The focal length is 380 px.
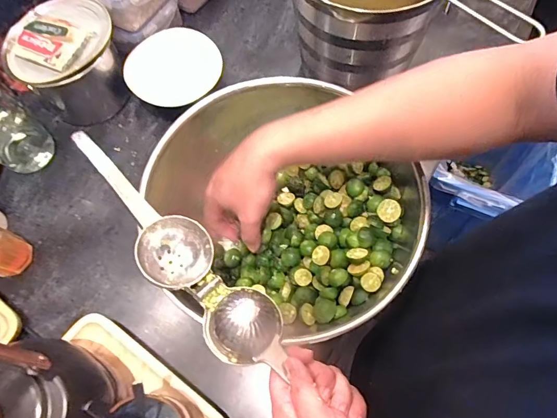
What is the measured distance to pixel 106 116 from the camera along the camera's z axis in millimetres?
627

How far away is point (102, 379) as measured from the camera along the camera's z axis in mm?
391

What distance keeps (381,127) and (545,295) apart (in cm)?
19.1

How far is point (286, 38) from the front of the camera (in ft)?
2.251

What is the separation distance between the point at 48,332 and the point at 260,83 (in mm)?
427

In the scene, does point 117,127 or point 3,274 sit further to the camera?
point 117,127

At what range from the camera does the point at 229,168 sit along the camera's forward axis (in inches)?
16.10

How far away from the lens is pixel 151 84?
0.578 meters

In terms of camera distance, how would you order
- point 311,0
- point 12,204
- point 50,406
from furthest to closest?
point 12,204
point 311,0
point 50,406

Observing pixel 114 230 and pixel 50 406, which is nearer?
pixel 50 406

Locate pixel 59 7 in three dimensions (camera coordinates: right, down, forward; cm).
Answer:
(-32.2, -29.5, 55.9)

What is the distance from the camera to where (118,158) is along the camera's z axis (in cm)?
59.7

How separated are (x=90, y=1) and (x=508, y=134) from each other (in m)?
0.583

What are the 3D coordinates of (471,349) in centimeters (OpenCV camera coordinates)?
(14.6, 10.6, 28.9)

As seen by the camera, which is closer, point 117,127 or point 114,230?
point 114,230

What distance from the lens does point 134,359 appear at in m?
0.462

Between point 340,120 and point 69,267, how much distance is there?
42.4cm

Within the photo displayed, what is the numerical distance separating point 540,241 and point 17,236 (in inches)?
23.86

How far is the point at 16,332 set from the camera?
0.476m

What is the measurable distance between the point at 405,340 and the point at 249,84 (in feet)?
1.178

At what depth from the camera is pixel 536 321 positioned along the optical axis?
0.798 ft

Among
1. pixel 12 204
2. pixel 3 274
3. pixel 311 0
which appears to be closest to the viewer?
pixel 311 0

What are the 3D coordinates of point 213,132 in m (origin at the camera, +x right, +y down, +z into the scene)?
(-0.096, -0.113, 0.561)
